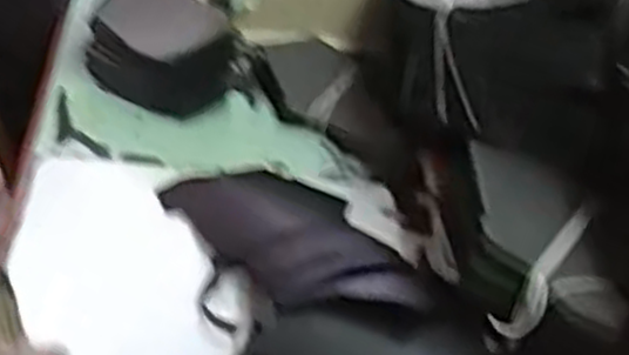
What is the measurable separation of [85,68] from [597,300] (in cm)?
46.9

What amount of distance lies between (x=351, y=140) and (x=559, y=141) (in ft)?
0.73

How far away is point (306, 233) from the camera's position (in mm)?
682

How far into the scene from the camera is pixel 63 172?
73.0 cm

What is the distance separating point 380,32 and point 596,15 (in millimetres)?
282

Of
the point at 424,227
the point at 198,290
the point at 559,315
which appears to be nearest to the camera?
the point at 559,315

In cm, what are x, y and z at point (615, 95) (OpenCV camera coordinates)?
(18.6, -5.1, 58.6)

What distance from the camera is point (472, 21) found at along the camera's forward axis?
0.64m

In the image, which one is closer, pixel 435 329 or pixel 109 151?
pixel 435 329

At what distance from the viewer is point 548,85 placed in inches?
24.02

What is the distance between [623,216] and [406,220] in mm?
192

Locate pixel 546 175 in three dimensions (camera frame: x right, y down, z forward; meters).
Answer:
(0.157, -0.001, 0.639)

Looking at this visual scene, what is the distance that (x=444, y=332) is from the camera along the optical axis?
0.61 metres

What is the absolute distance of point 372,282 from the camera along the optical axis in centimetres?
61.7

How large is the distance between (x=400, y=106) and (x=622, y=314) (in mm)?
292

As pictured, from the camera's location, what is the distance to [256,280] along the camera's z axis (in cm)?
64.8

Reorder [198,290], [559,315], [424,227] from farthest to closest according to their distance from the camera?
[424,227] > [198,290] > [559,315]

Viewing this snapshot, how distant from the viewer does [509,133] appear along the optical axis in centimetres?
64.9

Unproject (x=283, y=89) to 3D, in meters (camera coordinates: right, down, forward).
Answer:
(-0.028, -0.079, 0.827)

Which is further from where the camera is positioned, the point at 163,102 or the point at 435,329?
the point at 163,102

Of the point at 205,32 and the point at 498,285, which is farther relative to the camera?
the point at 205,32

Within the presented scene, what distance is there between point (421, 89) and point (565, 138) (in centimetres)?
18.9

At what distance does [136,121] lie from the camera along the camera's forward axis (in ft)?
2.61
